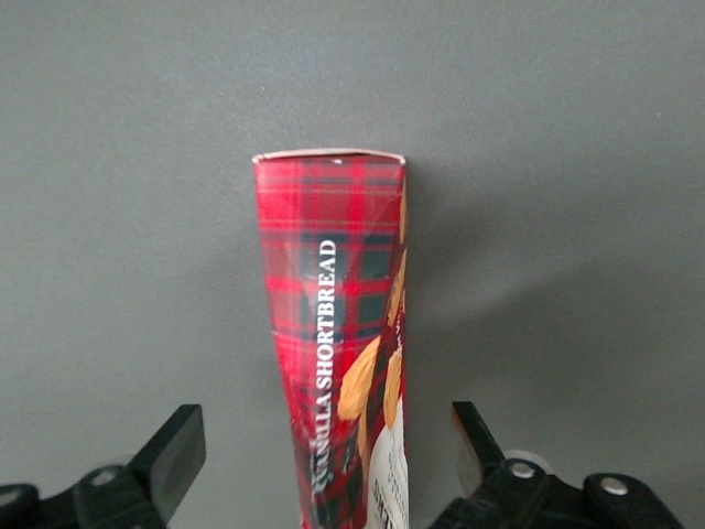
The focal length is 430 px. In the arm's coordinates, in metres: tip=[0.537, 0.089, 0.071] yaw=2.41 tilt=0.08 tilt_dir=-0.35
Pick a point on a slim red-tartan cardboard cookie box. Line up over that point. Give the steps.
Slim red-tartan cardboard cookie box: pixel (332, 204)
Spot straight below the gripper: (324, 407)
Error right in the picture ≈ 0.011 m
Error up in the picture ≈ 0.078 m
Picture right, in the arm's axes = (cos(yaw), sin(yaw)) = (cos(2.41), sin(2.41)) = (-0.744, 0.668)
Picture up, in the arm's axes = (-sin(yaw), cos(yaw)) = (-0.668, -0.744)
Move = error right · picture right + error up · picture up = 0.011 · (-0.744, 0.668) + 0.078 · (-0.668, -0.744) = (-0.060, -0.051) m
New position = tip + move = (0.537, 0.089) + (-0.060, -0.051) = (0.477, 0.038) m
Length of the move = √((-0.060)² + (-0.051)²) = 0.079 m
Lined up before the move (within 0.02 m)? 0.079 ≥ 0.02, so no
